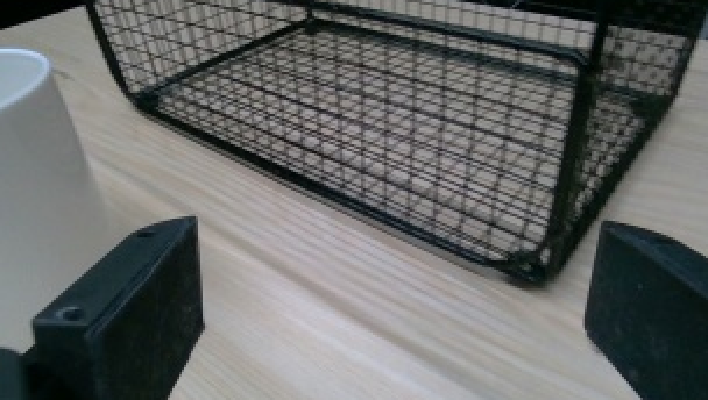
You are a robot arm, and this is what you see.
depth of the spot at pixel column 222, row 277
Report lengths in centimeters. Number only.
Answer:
23.0
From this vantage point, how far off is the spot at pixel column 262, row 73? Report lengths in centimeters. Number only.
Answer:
41.2
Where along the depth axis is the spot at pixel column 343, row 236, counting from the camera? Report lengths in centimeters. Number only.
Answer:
25.0
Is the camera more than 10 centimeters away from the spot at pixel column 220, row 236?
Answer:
Yes
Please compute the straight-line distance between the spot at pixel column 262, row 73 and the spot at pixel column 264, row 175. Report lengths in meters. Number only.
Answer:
0.149
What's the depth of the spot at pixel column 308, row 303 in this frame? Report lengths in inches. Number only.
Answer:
8.5
